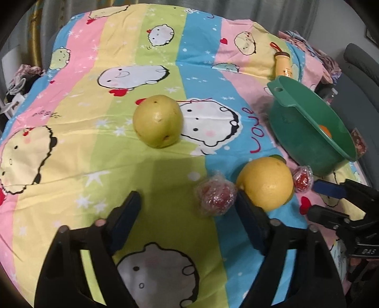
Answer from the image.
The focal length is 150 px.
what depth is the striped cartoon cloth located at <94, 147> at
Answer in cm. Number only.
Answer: 14.2
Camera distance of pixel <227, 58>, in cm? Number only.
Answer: 38.3
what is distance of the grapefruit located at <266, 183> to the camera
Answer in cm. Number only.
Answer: 9.9
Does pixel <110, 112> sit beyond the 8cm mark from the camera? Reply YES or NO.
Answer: YES.
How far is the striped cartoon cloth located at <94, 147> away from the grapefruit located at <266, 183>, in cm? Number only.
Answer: 17.7
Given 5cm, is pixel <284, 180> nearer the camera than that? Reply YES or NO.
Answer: NO.
